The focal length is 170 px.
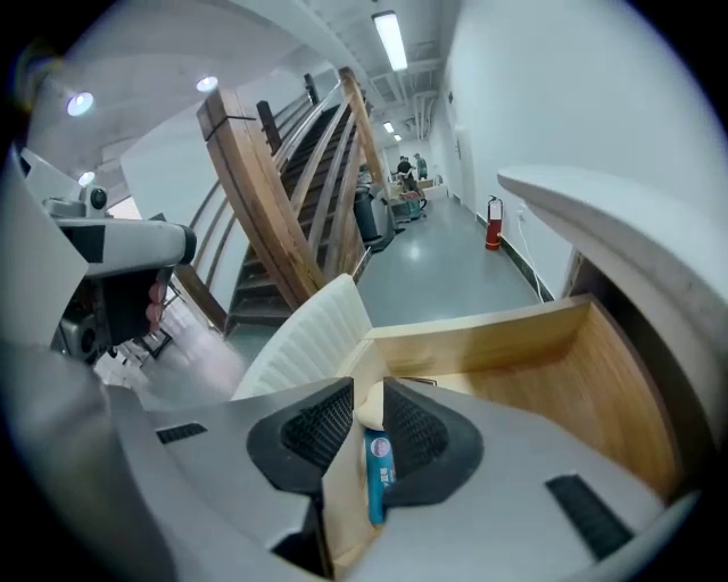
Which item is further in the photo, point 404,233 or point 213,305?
point 404,233

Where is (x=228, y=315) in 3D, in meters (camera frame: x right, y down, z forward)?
(-1.517, 0.232, 1.548)

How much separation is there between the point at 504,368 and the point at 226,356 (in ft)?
6.14

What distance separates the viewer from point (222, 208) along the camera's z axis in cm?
147.1

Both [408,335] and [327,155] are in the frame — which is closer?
[408,335]

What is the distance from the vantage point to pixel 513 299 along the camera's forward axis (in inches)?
36.42

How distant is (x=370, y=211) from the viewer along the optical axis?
175.9 centimetres

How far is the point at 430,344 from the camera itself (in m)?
0.18

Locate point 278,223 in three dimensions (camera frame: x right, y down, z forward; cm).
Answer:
(-34.7, -27.0, 58.8)

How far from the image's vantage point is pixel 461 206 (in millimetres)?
2908

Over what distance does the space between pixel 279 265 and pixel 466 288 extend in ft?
3.91

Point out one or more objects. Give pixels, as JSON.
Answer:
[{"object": "blue tube", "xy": [375, 471]}]

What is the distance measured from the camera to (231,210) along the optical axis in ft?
5.16

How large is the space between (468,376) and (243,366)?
1.50 metres

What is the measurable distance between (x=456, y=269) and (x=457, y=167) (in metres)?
2.71

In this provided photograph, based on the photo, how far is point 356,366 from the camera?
0.563 ft

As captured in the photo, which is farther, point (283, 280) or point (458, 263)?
point (458, 263)

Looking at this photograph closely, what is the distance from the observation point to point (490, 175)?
1.32 meters
